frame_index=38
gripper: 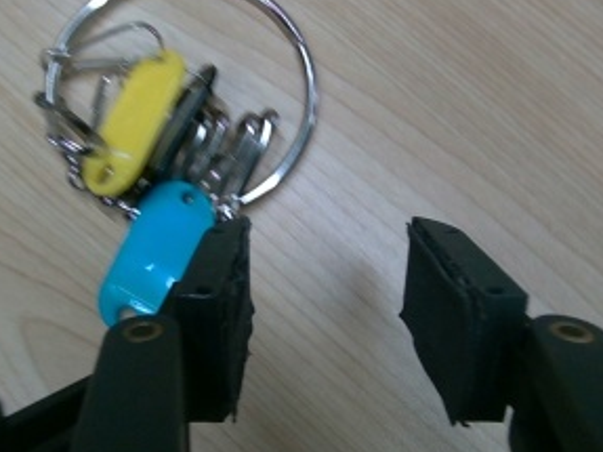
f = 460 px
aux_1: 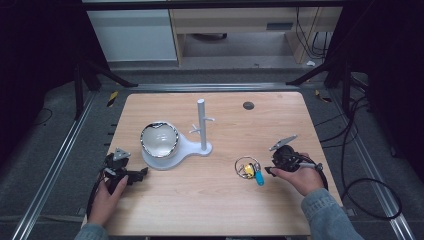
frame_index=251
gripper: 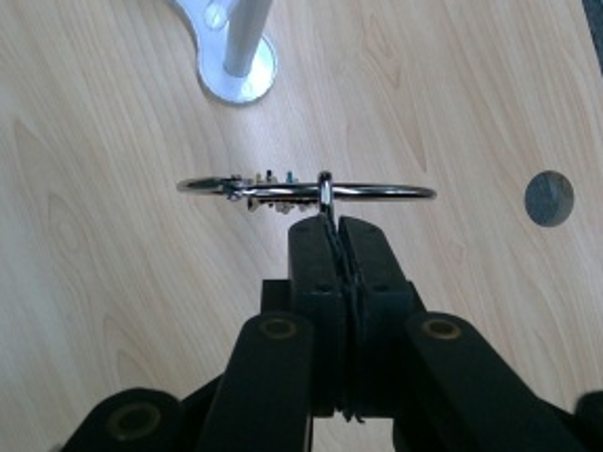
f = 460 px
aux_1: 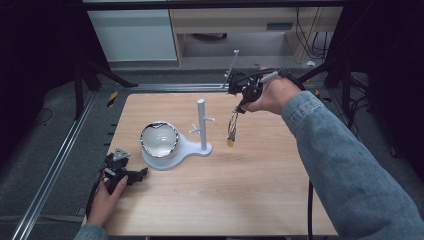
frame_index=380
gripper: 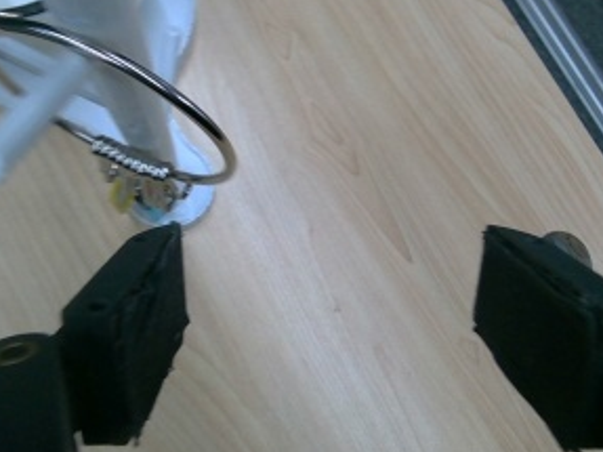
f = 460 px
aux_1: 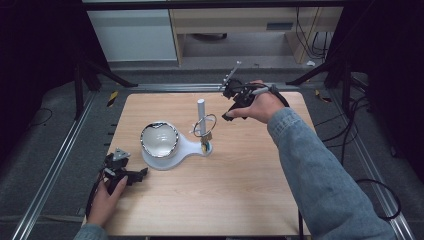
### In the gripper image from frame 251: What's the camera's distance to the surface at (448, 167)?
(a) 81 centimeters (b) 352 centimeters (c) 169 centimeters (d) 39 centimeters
(d) 39 centimeters

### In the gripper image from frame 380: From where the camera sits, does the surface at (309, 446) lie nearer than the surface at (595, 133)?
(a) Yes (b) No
(a) Yes

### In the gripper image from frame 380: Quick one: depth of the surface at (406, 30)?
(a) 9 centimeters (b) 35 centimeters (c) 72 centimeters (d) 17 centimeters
(b) 35 centimeters

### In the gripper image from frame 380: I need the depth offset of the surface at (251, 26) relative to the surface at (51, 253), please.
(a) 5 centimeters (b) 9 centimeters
(a) 5 centimeters

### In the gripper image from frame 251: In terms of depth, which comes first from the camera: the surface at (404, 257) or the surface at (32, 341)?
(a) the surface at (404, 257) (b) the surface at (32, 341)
(b) the surface at (32, 341)

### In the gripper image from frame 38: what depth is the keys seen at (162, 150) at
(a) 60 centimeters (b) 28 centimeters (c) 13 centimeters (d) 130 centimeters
(c) 13 centimeters

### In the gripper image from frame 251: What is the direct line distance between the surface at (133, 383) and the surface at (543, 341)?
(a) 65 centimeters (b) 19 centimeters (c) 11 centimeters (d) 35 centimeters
(d) 35 centimeters

